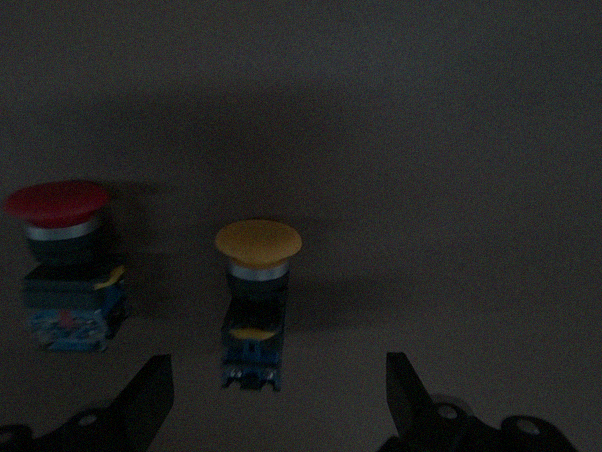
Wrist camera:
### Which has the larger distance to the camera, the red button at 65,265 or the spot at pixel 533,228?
the spot at pixel 533,228

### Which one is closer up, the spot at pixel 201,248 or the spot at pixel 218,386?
the spot at pixel 201,248

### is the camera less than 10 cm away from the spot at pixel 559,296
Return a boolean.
false

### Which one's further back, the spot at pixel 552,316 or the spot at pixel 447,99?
the spot at pixel 552,316

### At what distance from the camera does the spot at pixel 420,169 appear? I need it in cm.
17.9 cm

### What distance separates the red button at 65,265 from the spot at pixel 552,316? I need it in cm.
25.8 cm

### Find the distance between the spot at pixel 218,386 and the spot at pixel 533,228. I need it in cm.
20.1 cm

